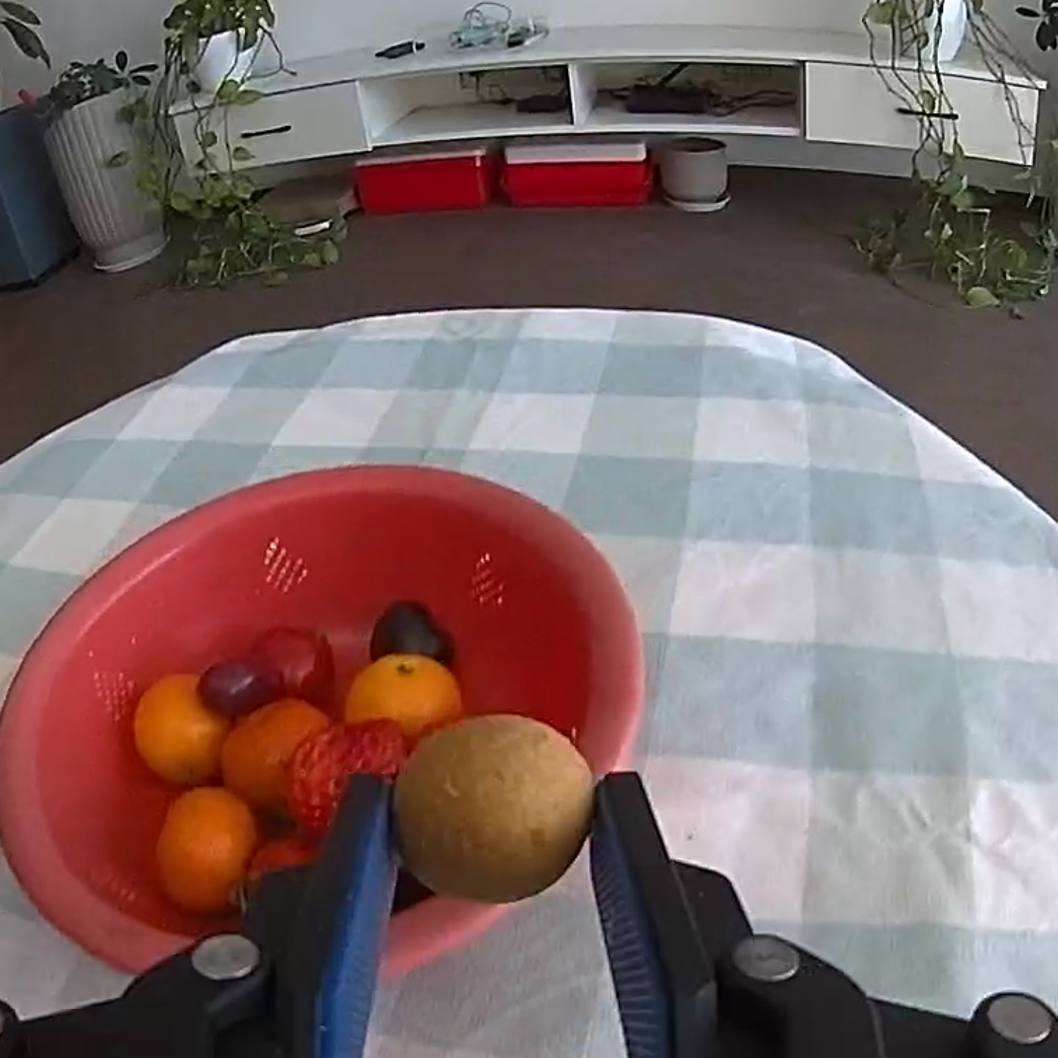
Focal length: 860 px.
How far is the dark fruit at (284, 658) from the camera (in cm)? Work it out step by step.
True size: about 3.1 cm
Opposite edges: (250, 648), (333, 673)
Apparent size = sqrt((333 - 250)^2 + (673 - 648)^2) = 87 px
Depth = focal length * true size / apparent size = 860 * 3.1 / 87 = 30.6 cm
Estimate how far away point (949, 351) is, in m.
1.323
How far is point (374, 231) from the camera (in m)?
1.992
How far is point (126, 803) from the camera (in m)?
0.258
